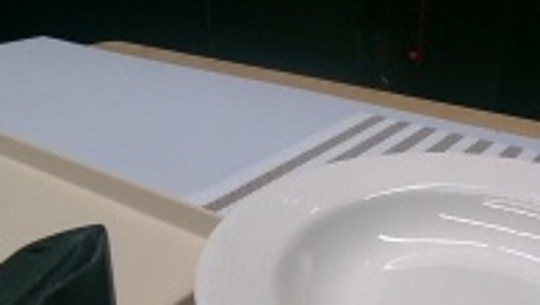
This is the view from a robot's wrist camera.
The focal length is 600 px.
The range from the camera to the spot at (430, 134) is 44.6 centimetres.
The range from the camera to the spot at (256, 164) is 40.6 centimetres.
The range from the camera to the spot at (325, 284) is 24.8 centimetres.
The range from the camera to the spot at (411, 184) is 29.8 centimetres.
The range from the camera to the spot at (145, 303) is 26.2 centimetres.
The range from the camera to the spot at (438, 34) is 195.2 centimetres.
